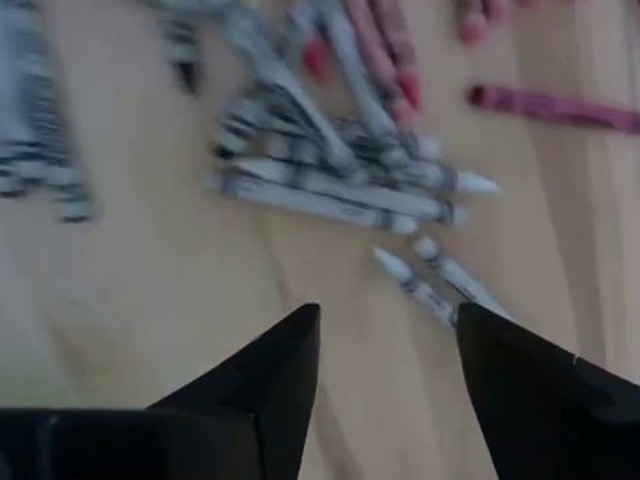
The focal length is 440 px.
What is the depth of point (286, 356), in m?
0.074
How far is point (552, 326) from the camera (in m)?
0.204
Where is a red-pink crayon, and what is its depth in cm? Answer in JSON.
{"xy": [496, 99], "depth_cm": 16.5}
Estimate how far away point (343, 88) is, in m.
0.159
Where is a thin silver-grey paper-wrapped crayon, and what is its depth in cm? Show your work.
Location: (238, 186)
Endpoints: (207, 178), (416, 226)
Size in pixels = √((416 − 207)² + (226 − 178)²) = 214 px
Physical size ≈ 8.1 cm
Depth = focal length × physical size ÷ size in pixels = 440 × 8.1 ÷ 214 = 16.7 cm
